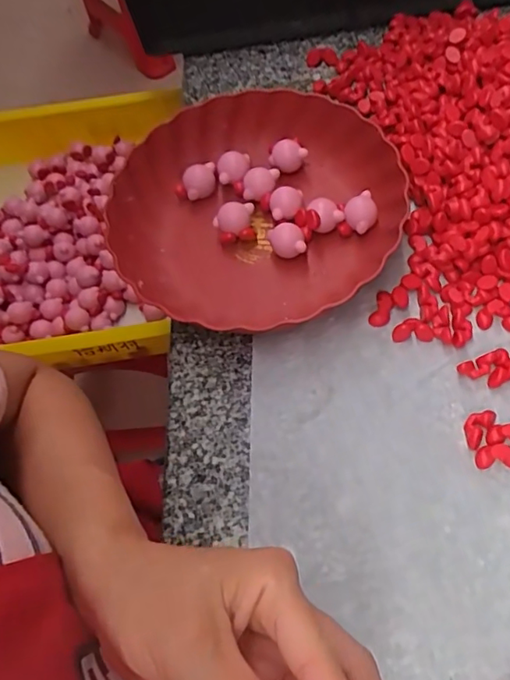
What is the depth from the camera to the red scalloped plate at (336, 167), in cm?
46.5
